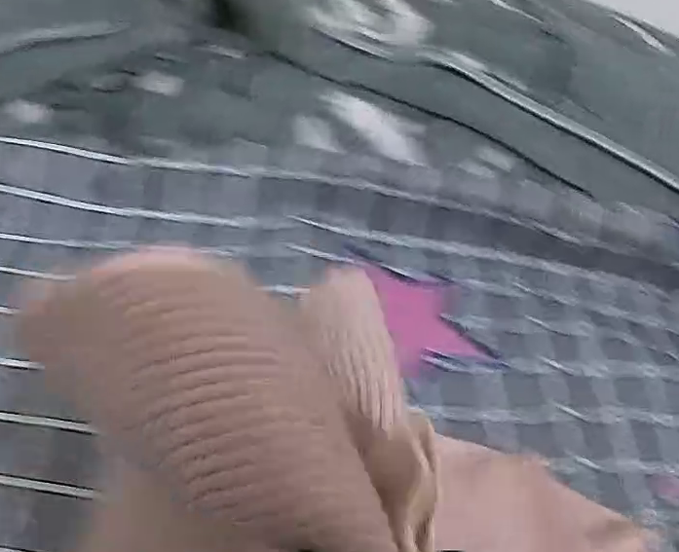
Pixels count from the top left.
Input: Along the viewing direction, how far away is point column 285, row 503, in metres? Leave out the unit.
Output: 0.095
Input: Of the pink ribbed knit garment at column 233, row 422 and point column 509, row 167, which one is farther from the camera?
Output: point column 509, row 167
Input: From this vantage point, how far off is point column 137, row 333, in metres? Leave out the unit.
Output: 0.095
